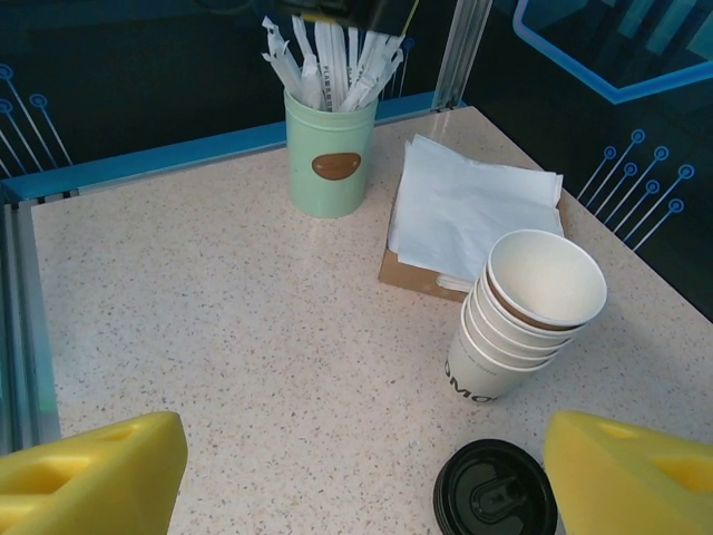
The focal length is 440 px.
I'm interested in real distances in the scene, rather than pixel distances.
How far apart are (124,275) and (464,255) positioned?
384 millimetres

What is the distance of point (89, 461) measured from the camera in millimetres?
69

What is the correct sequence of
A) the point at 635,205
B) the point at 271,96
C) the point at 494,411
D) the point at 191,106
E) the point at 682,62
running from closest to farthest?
the point at 494,411, the point at 682,62, the point at 635,205, the point at 191,106, the point at 271,96

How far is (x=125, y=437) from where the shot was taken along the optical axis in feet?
0.254

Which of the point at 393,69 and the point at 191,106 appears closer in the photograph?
the point at 393,69

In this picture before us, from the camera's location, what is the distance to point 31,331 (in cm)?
43.9

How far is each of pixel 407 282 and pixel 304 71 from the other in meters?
0.255

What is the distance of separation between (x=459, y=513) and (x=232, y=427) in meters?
0.211

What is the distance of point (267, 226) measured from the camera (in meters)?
0.556

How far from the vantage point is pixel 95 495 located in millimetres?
64

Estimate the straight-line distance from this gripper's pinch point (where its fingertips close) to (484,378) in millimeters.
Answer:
312

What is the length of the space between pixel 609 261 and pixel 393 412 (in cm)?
37.6

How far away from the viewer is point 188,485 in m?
0.368

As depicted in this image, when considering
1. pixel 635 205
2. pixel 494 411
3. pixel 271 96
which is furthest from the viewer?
pixel 271 96

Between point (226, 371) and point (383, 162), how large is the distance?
38.8cm

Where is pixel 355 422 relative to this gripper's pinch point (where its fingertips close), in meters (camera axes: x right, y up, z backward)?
(-0.003, -0.110, -0.323)

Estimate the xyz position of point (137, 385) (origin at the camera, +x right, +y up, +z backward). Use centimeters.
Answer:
(-21.1, -10.8, -41.5)

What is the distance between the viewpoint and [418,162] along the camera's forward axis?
0.572m

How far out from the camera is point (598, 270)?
0.323 metres

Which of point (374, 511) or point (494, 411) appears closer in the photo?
point (374, 511)

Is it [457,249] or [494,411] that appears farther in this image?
[457,249]

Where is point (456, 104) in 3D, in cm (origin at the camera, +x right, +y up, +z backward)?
(18.5, 31.7, -82.1)

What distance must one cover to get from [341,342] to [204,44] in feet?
1.411

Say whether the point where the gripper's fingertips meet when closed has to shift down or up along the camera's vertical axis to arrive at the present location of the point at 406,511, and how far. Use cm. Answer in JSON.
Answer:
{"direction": "down", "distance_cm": 17.2}

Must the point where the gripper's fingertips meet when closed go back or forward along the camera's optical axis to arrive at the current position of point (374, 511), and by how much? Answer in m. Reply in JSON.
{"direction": "forward", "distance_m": 0.279}

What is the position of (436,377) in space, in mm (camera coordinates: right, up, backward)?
(81, -110, -454)

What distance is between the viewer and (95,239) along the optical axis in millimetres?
515
